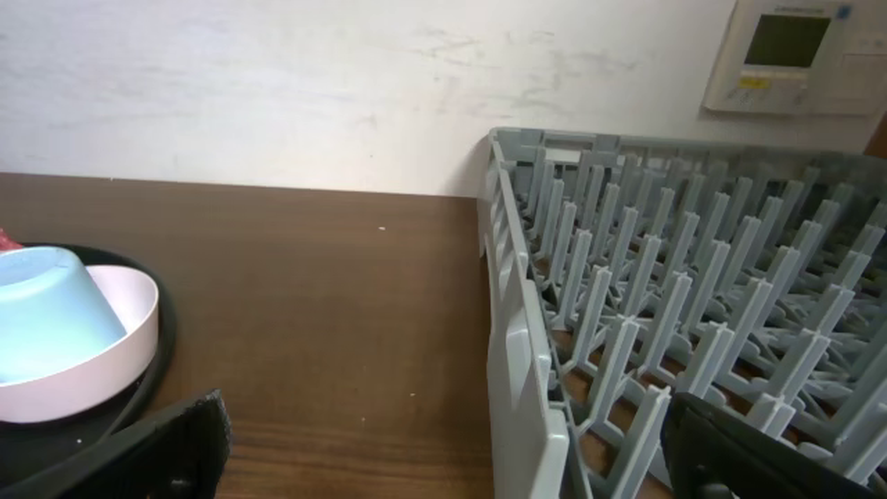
The z-distance from the camera to the light-blue cup is 10.4 inches.
The distance from the fingertips to the dishwasher rack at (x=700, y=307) is 14.0 inches.
The axial distance from the jaws to the white bowl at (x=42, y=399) is 4.9 inches.
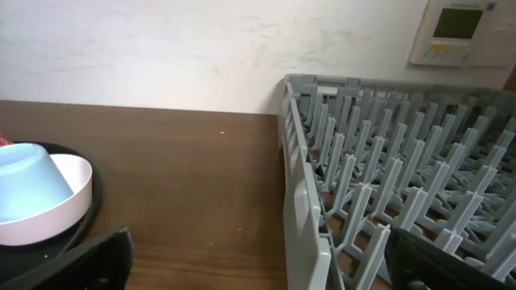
The z-distance from the camera to the white bowl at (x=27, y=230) is 10.2 inches.
The distance from the fingertips to the light-blue cup is 11.1 inches.
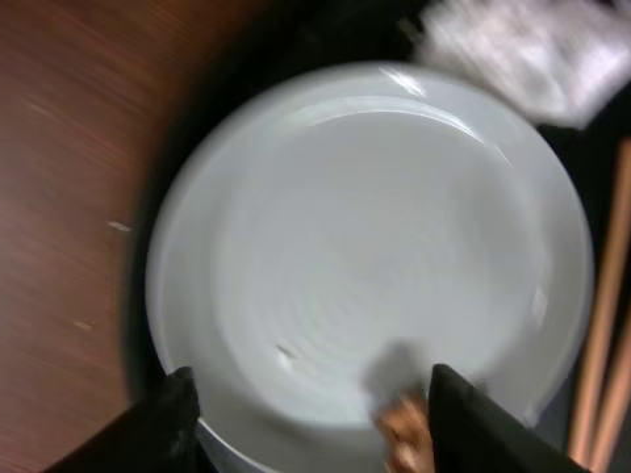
The z-distance from the camera to the plate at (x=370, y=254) is 7.7 inches.
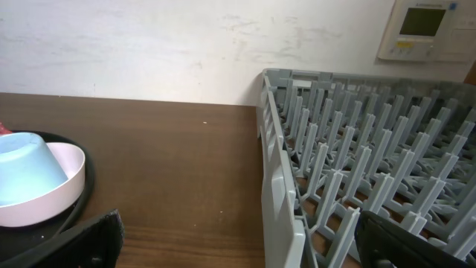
The z-distance from the camera to the white bowl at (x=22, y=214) is 10.2 inches.
